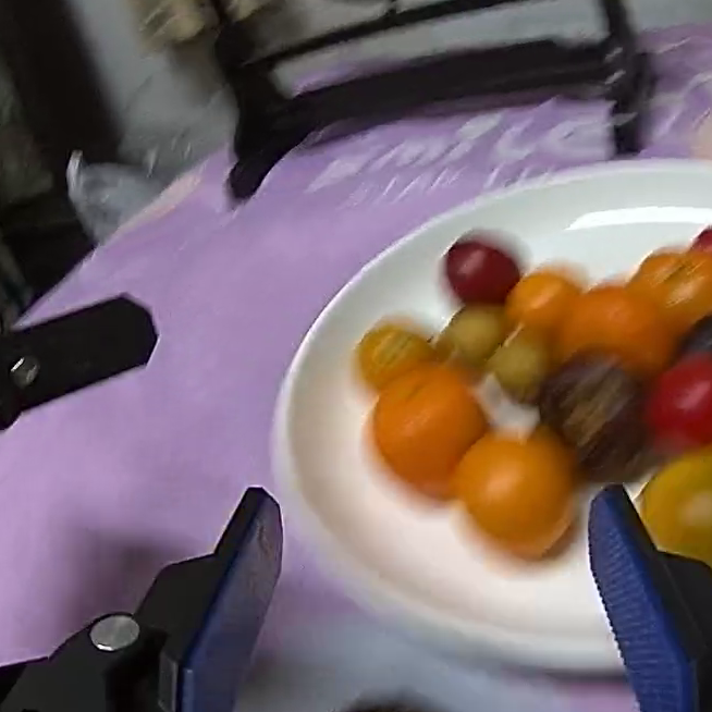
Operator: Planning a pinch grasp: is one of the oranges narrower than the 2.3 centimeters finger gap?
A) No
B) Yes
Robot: A
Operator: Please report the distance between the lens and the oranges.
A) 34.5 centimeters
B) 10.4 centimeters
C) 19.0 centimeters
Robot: C
